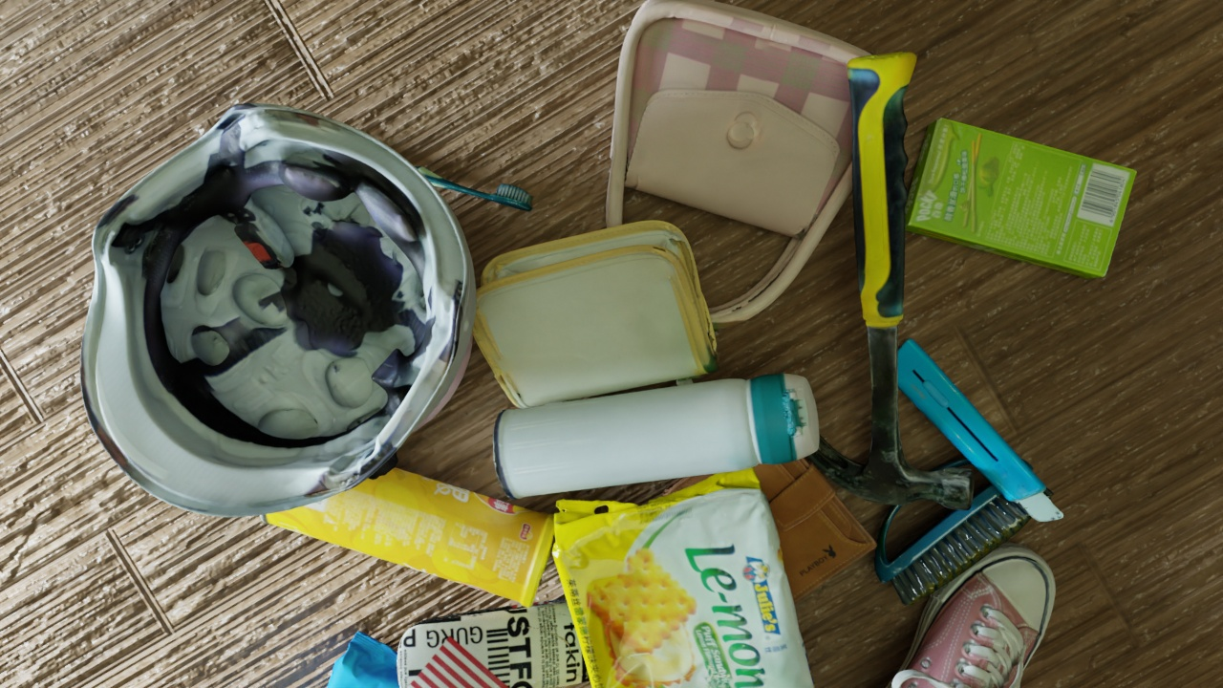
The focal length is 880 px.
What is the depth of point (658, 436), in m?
0.588
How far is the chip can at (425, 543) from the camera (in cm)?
66.5
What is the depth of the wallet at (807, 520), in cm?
67.5
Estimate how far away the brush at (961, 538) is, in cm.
67.1
